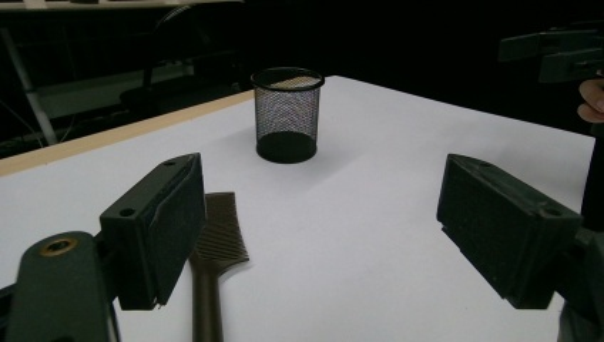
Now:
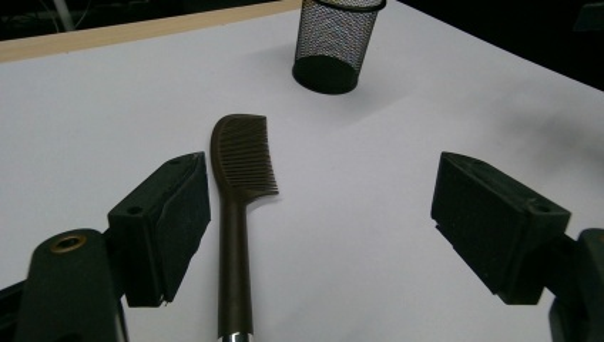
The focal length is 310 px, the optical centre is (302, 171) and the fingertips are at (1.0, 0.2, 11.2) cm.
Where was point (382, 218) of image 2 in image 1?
[353, 268]
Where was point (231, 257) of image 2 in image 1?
[204, 328]
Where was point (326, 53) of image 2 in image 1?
[284, 129]
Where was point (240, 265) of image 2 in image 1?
[213, 335]
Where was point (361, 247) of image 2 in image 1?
[335, 299]
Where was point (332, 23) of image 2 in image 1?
[283, 104]
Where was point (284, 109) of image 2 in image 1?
[251, 182]
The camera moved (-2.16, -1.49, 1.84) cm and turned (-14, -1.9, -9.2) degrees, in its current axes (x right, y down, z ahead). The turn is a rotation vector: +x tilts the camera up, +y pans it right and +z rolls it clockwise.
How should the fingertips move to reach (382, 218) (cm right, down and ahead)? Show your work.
Same point in image 1: (353, 268)
Lens distortion: small
With the camera's turn undone = (353, 268) rotated by (14, 1.9, 9.2) degrees = (351, 197)
Disparity in x = 351 - 382 = -31 px
Pixels from centre = 351 - 302 = 49 px
Depth = (focal length * move right - pixels from centre * move ahead) / disparity = (310 * (-2.16) - 49 * 1.84) / (-31) = (-669.6 - 90.16) / (-31) = -759.76 / (-31) = 24.5 cm
Right of the camera = (x - centre x) * depth / focal length = (382 - 302) * 24.5 / 310 = 6.3 cm
Down from the camera = (y - centre y) * depth / focal length = (218 - 171) * 24.5 / 310 = 3.7 cm
From the fingertips = (right, down, depth) - fingertips = (6.3, 3.7, 24.5) - (1.0, 0.2, 11.2) = (5.3, 3.5, 13.3) cm
Between the fingers? no
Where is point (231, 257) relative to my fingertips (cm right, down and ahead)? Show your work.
Same point in image 1: (204, 328)
Lens distortion: small
With the camera's turn undone = (204, 328) rotated by (14, 1.9, 9.2) degrees = (207, 226)
Disparity in y = 226 - 257 = -31 px
Pixels from centre = 226 - 171 = 55 px
Depth = (focal length * move down - pixels from centre * move ahead) / disparity = (310 * (-1.49) - 55 * 1.84) / (-31) = (-461.9 - 101.2) / (-31) = -563.1 / (-31) = 18.2 cm
Right of the camera = (x - centre x) * depth / focal length = (231 - 302) * 18.2 / 310 = -4.2 cm
Down from the camera = (y - centre y) * depth / focal length = (257 - 171) * 18.2 / 310 = 5.0 cm
From the fingertips = (right, down, depth) - fingertips = (-4.2, 5.0, 18.2) - (1.0, 0.2, 11.2) = (-5.2, 4.8, 7.0) cm
Between the fingers? no
